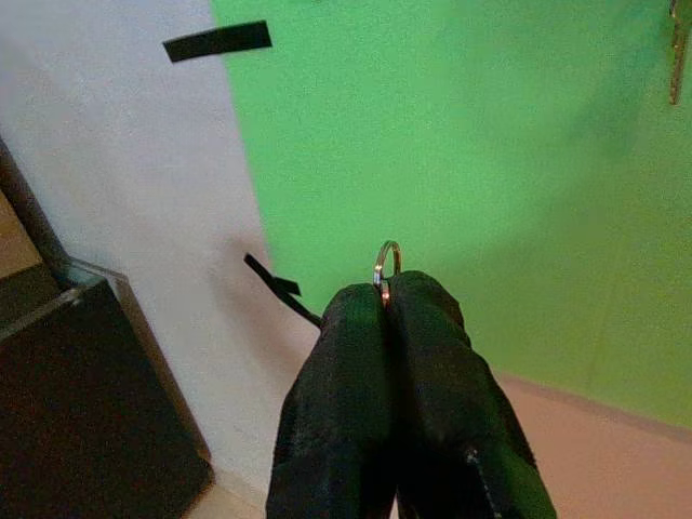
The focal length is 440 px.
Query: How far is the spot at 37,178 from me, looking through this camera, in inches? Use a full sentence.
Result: The spot at 37,178 lies at roughly 24.6 in from the camera.
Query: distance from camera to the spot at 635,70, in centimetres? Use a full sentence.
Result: The spot at 635,70 has a depth from the camera of 20.5 cm.
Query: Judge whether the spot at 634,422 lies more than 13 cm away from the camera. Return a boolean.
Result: True
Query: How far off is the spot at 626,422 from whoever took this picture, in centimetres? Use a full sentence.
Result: Relative to the camera, the spot at 626,422 sits at a depth of 30.6 cm.
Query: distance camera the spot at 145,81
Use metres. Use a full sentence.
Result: From where the picture was taken, the spot at 145,81 is about 0.393 m away.
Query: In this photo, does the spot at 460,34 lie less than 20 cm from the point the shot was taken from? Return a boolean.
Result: False
